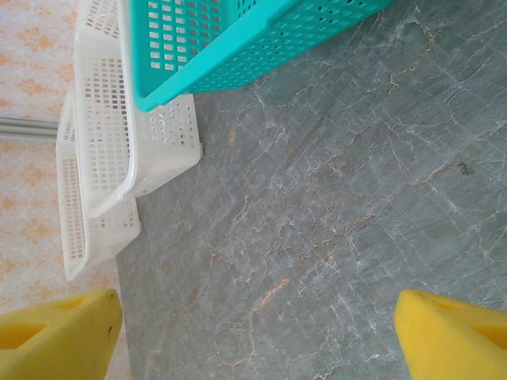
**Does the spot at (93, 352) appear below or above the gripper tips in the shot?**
below

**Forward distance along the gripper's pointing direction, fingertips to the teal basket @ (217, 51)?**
13.6 cm

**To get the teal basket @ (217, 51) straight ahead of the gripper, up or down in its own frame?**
up

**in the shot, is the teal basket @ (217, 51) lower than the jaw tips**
no

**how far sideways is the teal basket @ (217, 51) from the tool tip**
2.4 cm left

